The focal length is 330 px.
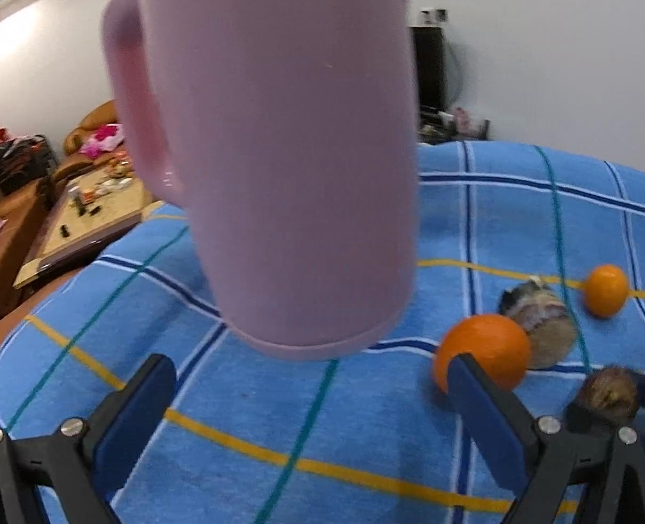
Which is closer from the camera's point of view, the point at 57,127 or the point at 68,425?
the point at 68,425

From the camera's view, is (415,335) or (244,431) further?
(415,335)

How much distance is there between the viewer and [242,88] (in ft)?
0.326

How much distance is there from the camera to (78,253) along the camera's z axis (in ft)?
3.276

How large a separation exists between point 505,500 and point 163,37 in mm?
238

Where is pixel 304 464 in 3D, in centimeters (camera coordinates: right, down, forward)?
(-0.8, 9.1, 12.6)

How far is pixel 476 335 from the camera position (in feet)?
0.419

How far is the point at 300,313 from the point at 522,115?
5.104 ft

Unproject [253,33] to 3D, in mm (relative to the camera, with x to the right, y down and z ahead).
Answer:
(-22, -75, 87)

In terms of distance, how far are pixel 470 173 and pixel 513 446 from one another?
0.750 ft

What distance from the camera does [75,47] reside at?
2.302 metres

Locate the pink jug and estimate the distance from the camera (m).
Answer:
(267, 123), 0.107 m

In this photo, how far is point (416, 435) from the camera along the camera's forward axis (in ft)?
0.437

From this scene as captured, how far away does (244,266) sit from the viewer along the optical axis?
0.491ft

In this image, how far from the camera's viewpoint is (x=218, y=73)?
9.6cm

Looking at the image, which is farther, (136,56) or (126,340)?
(126,340)

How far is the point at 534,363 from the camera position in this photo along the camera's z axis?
5.71 inches

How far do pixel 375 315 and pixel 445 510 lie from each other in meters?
0.108
